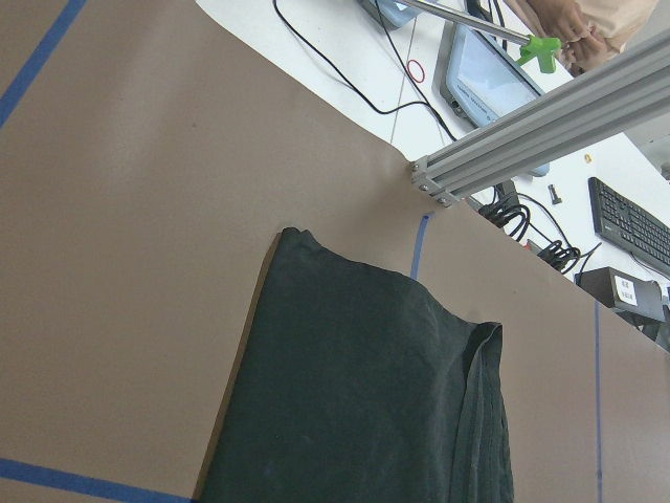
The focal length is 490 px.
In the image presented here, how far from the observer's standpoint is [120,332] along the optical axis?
13.68 inches

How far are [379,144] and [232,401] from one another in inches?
13.00

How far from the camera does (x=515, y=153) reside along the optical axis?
19.46 inches

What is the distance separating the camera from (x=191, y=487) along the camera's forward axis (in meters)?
0.35

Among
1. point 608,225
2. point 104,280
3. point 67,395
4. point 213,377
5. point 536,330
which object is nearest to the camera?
point 67,395

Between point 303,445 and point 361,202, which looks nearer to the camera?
point 303,445

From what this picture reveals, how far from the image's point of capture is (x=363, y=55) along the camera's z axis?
29.76 inches

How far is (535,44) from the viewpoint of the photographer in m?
0.93

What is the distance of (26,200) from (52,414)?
0.14 m

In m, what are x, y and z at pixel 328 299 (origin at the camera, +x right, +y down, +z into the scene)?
(-0.007, 0.043, 0.462)

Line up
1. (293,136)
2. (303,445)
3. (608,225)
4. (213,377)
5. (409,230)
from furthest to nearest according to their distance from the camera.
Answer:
(608,225) > (409,230) > (293,136) > (303,445) > (213,377)

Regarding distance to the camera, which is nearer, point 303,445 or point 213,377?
point 213,377

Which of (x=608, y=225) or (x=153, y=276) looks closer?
(x=153, y=276)

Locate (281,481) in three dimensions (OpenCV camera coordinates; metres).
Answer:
(-0.044, 0.182, 0.389)

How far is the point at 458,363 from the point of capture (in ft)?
1.80

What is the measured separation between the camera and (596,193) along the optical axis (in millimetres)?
1115

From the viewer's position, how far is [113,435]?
0.33 metres

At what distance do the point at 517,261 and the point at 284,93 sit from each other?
0.40 meters

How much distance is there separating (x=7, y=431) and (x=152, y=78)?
11.26 inches

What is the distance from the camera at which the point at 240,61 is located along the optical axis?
0.47m

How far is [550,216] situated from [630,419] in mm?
399

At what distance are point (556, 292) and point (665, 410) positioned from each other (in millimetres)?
355

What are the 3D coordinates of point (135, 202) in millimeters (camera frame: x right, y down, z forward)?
(-155, -40, 377)
